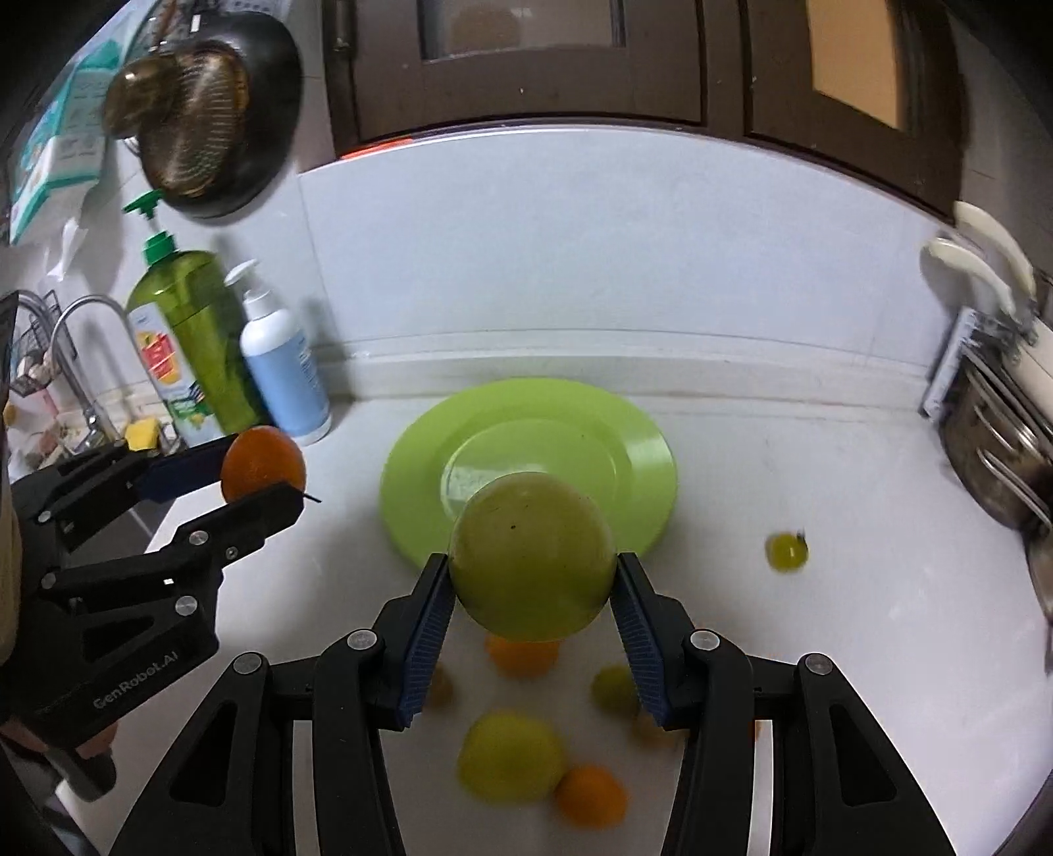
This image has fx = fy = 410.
### Compared with 0.06 metres, is the green fruit seen at (x=532, y=548) wider? Answer yes or no.
No

### Express, in the camera's frame, the shift needed to bring the green plate seen at (x=576, y=432) to the location of the green fruit seen at (x=532, y=548): left/right, up/down, forward/back. (in m) Count right and down and forward as positive.
[-0.037, +0.040, -0.244]

